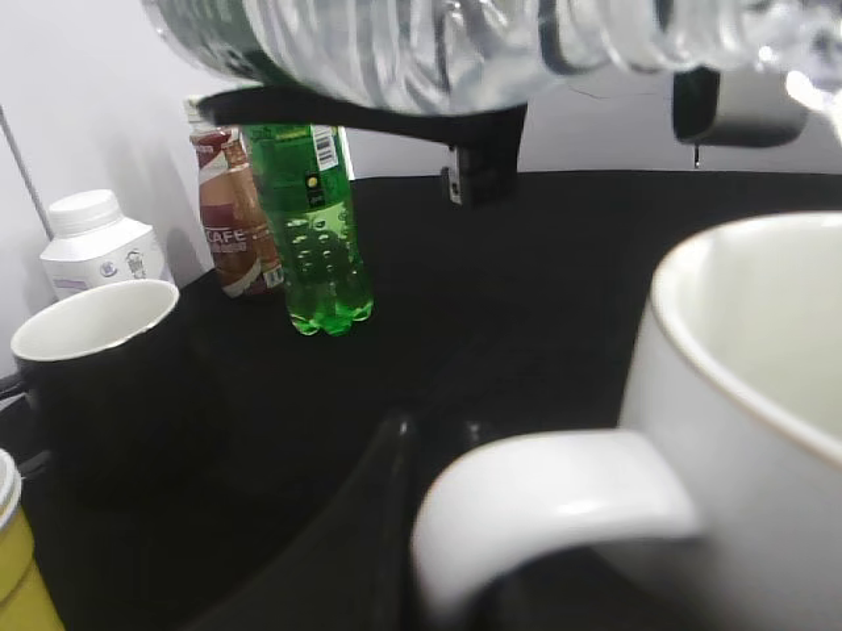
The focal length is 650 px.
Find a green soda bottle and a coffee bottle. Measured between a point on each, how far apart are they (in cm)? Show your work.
Green soda bottle: pixel (311, 224), depth ≈ 37.4 cm
Coffee bottle: pixel (229, 218), depth ≈ 45.1 cm
Gap across the image ≈ 7.1 cm
Depth gap = 45.1 - 37.4 = 7.7 cm
Total distance = √(gap across the image² + depth gap²) = √(7.1² + 7.7²) = 10.5 cm
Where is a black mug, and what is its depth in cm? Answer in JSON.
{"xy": [98, 368], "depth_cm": 27.3}
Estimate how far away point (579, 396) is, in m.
0.321
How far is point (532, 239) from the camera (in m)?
0.496
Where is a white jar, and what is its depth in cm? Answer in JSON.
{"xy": [92, 242], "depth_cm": 36.5}
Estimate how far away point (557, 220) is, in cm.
52.3
